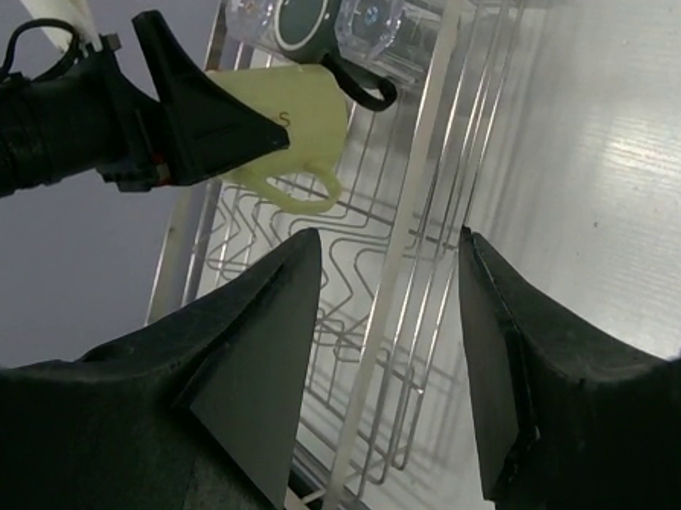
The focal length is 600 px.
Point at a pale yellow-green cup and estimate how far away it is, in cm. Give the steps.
Pixel: (299, 96)
Endpoints: (275, 67), (289, 211)
Size in pixels = √((289 - 275)² + (211 - 67)²) = 145 px
Actual size ≈ 10.5 cm
Depth = focal length × actual size / size in pixels = 600 × 10.5 / 145 = 43.4 cm
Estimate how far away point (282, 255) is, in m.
0.123
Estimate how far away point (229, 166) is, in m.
0.370
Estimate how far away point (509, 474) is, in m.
0.074
